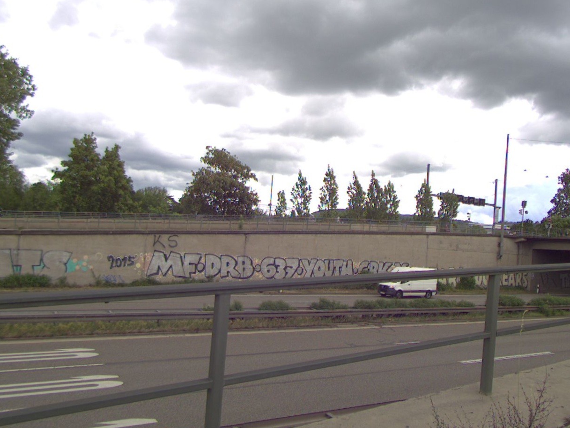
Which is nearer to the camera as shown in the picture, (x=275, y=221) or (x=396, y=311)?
(x=396, y=311)

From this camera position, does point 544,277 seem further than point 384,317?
Yes

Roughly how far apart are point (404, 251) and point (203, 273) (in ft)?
73.3

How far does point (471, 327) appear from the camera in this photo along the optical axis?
24534mm

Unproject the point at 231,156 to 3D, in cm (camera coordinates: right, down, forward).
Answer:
(-544, -559, 4676)

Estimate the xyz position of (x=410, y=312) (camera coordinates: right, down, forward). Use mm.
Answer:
(7347, 5535, 26903)

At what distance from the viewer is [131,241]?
32728 millimetres

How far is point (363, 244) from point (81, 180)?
26.4m

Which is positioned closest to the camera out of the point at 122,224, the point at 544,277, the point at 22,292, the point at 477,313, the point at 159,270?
the point at 22,292

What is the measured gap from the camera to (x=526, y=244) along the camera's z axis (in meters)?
60.1

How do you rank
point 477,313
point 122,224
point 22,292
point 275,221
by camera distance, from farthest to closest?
point 275,221 > point 122,224 > point 477,313 > point 22,292

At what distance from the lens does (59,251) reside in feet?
99.2

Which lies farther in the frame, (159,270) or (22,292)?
(159,270)

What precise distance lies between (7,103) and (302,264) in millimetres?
28780

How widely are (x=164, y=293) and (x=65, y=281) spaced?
6984 mm

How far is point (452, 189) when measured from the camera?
68.7 m

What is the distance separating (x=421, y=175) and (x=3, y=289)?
5514 centimetres

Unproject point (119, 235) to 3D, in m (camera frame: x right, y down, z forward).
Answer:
(-11.67, 1.42, 32.27)

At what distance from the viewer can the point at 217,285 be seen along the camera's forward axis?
35.5 meters

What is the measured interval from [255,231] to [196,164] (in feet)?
43.8

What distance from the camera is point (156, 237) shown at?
33.7 m

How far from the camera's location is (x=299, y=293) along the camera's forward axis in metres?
34.9

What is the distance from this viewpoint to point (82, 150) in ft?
133
